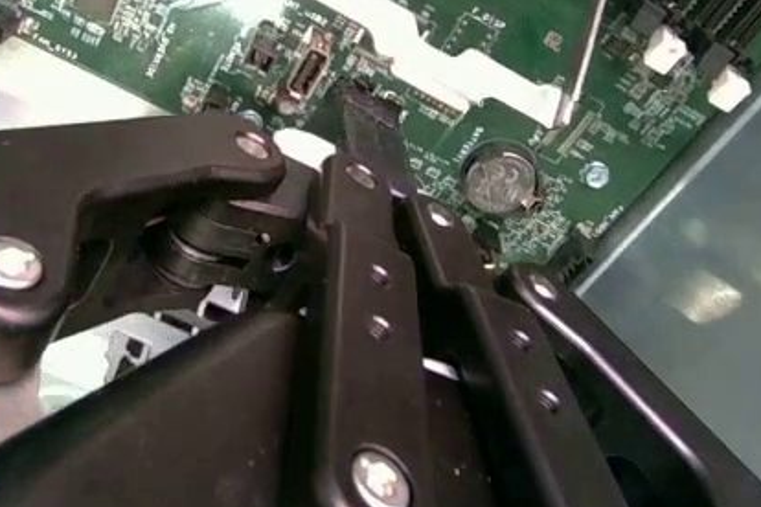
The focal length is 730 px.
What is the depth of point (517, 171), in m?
0.204
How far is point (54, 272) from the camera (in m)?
0.074
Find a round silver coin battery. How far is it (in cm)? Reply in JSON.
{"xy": [500, 179], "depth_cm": 20.6}
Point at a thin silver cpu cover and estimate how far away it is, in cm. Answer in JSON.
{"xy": [434, 68], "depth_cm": 14.0}
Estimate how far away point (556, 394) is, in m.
0.090
